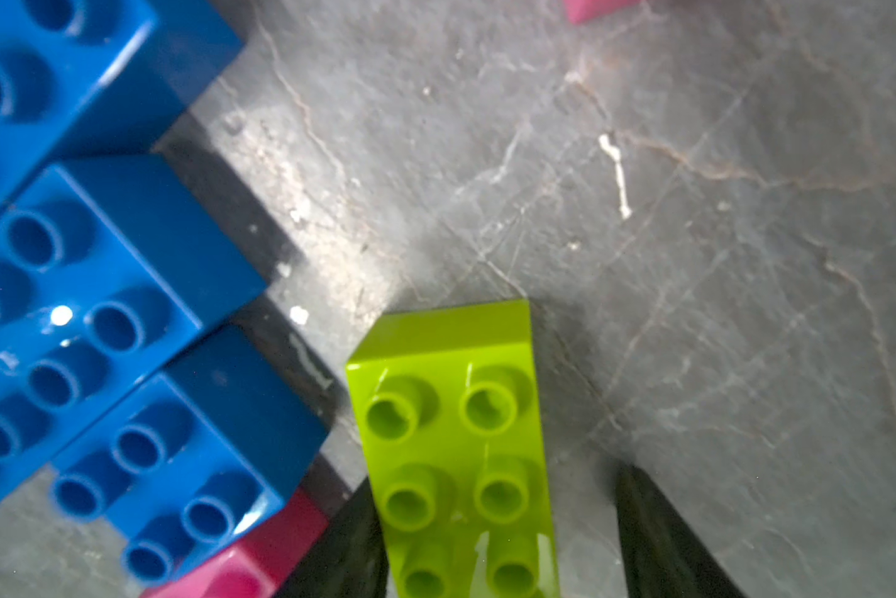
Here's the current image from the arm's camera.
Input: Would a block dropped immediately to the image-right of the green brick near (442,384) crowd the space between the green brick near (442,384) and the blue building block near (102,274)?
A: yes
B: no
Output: B: no
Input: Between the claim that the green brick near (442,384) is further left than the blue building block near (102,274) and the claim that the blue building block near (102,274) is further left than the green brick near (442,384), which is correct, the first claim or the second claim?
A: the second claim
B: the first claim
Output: A: the second claim
